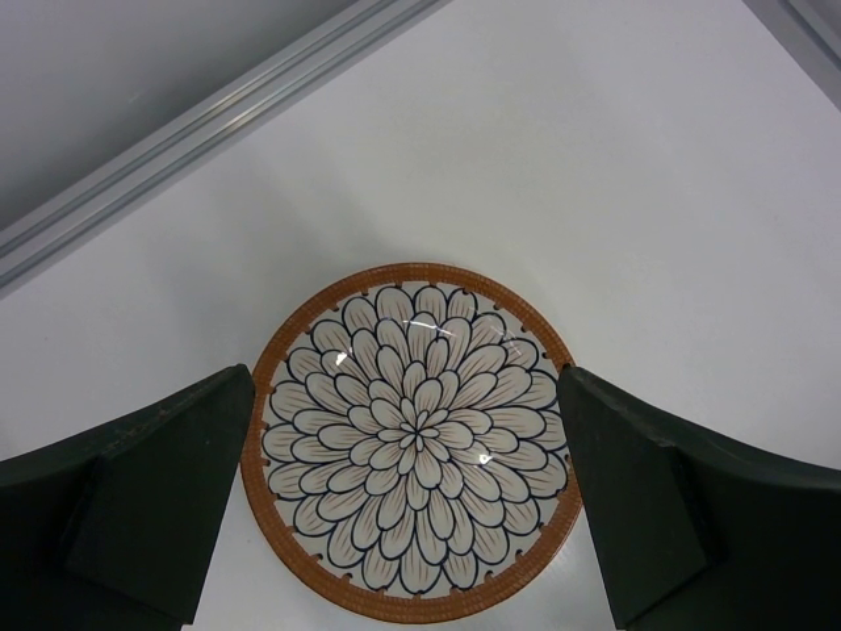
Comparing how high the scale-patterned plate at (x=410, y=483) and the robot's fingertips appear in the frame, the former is lower.
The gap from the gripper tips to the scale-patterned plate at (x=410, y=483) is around 19 cm.
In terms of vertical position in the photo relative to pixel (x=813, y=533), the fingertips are further up.
